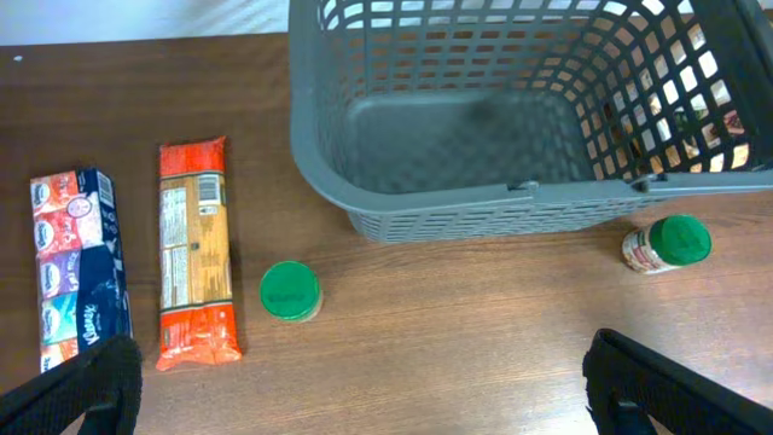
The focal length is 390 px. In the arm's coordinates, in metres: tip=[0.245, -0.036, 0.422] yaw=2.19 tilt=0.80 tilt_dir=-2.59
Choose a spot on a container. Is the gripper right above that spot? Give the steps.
Container: at (519, 198)
Going straight down, the gripper lands at: (360, 358)
Error right in the image: about 0.107 m
Error up in the image: about 0.109 m
Image right, in the arm's axes = (cos(yaw), sin(yaw)) = (cos(2.19), sin(2.19)) = (-0.580, 0.814)
Image up, in the arm's axes = (-sin(yaw), cos(yaw)) = (-0.814, -0.580)
Move = error right * image right + error up * image up = 0.107 * (-0.580, 0.814) + 0.109 * (-0.814, -0.580) = (-0.151, 0.024) m
New position = tip + move = (0.245, -0.036) + (-0.151, 0.024) = (0.094, -0.012) m
Length of the move = sqrt((-0.151)^2 + 0.024^2) = 0.153 m
Lined up (within 0.02 m)? 0.153 >= 0.02, so no
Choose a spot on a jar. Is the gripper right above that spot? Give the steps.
Jar: at (290, 291)
Going straight down, the gripper lands at: (360, 358)
Error right in the image: about -0.082 m
Error up in the image: about 0.069 m
Image right, in the arm's axes = (cos(yaw), sin(yaw)) = (cos(2.19), sin(2.19)) = (-0.580, 0.814)
Image up, in the arm's axes = (-sin(yaw), cos(yaw)) = (-0.814, -0.580)
Move = error right * image right + error up * image up = -0.082 * (-0.580, 0.814) + 0.069 * (-0.814, -0.580) = (-0.009, -0.107) m
New position = tip + move = (0.245, -0.036) + (-0.009, -0.107) = (0.236, -0.143) m
Length of the move = sqrt((-0.009)^2 + (-0.107)^2) = 0.107 m
Lined up (within 0.02 m)? 0.107 >= 0.02, so no
